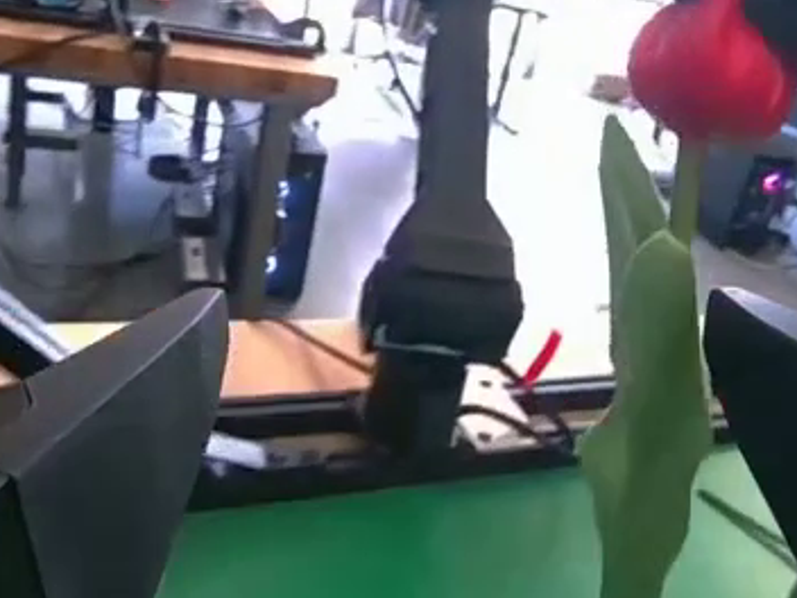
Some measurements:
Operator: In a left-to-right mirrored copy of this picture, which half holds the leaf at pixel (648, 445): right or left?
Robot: Left
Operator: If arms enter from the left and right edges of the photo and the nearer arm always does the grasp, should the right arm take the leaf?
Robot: Yes
